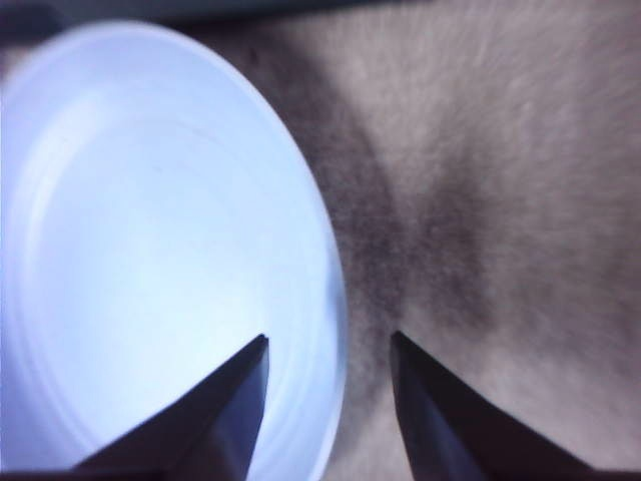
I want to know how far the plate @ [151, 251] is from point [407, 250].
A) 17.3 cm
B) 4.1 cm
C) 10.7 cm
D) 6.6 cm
C) 10.7 cm

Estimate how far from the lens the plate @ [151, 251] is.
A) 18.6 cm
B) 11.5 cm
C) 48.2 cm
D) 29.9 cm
A) 18.6 cm

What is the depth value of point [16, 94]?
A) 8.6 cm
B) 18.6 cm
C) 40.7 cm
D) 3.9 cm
B) 18.6 cm

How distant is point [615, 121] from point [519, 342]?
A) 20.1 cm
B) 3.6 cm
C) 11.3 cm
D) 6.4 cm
D) 6.4 cm

